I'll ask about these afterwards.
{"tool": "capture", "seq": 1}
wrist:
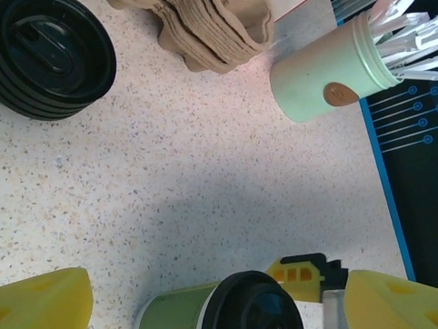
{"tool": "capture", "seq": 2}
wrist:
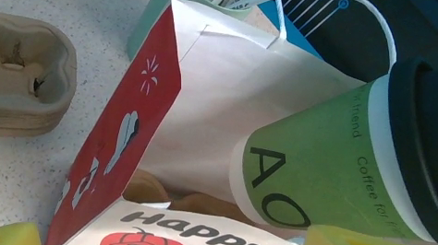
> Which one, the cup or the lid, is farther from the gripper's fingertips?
the lid
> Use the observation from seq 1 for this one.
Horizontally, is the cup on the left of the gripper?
no
